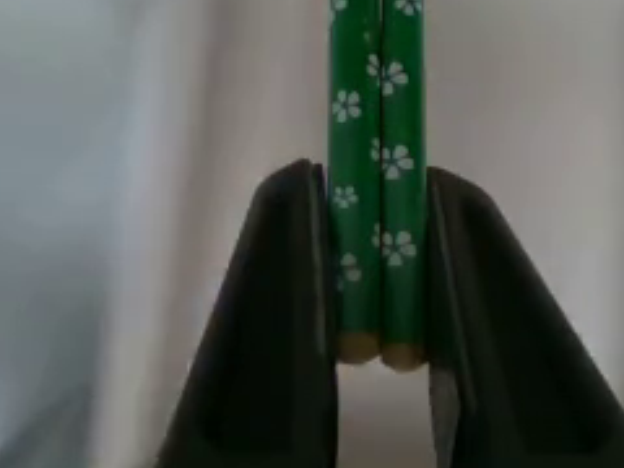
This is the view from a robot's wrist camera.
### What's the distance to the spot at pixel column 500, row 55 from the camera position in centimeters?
52.2

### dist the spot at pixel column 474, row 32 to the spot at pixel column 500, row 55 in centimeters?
2.8

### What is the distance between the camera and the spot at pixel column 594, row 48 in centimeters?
49.6

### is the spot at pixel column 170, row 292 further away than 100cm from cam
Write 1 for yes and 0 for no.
0

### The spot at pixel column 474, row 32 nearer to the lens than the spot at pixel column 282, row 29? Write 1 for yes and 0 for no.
1

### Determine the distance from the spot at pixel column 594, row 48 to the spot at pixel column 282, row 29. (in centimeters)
21.7

